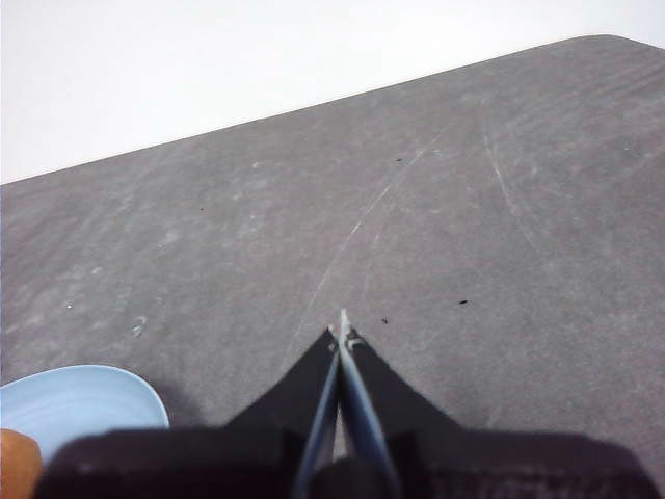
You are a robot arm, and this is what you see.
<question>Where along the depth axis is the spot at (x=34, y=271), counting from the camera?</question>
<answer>48.1 cm</answer>
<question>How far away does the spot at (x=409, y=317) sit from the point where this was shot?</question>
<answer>30.9 cm</answer>
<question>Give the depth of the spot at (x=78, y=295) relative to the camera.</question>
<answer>42.2 cm</answer>
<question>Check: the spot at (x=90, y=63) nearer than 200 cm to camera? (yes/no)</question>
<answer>yes</answer>
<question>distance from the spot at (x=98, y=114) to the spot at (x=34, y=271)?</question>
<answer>36.3 cm</answer>
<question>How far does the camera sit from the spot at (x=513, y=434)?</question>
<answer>5.8 cm</answer>
